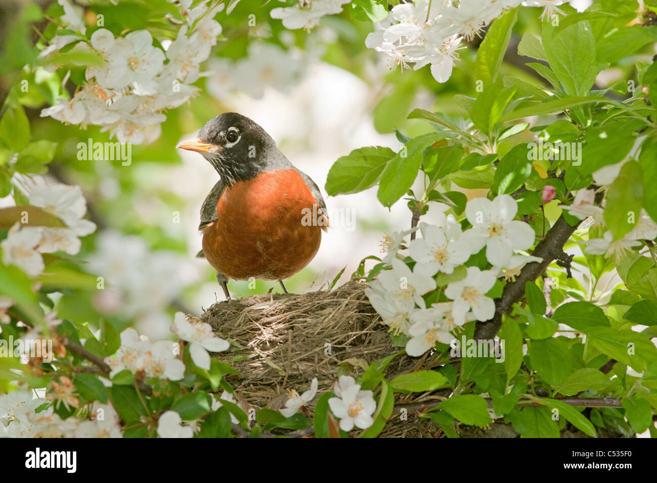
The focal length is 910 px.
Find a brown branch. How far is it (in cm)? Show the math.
Position in the image: (527, 275)
Edges: (478, 338), (567, 224)
Size in the image = √((567 - 478)² + (338 - 224)²) = 145 px
Physical size ≈ 9.4 cm
Depth = focal length · physical size / size in the image = 910 · 9.4 / 145 = 59.0 cm
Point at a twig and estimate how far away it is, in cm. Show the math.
Position in the image: (100, 363)
Edges: (61, 340), (152, 393)
Size in the image = √((152 - 61)² + (393 - 340)²) = 105 px
Physical size ≈ 6.1 cm
Depth = focal length · physical size / size in the image = 910 · 6.1 / 105 = 52.9 cm
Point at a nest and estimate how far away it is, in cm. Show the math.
Position in the image: (304, 345)
Edges: (201, 319), (416, 358)
Size in the image = √((416 - 201)² + (358 - 319)²) = 219 px
Physical size ≈ 17.6 cm
Depth = focal length · physical size / size in the image = 910 · 17.6 / 219 = 73.1 cm
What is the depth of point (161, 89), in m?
0.59
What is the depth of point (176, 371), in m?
0.53
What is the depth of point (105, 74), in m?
0.57
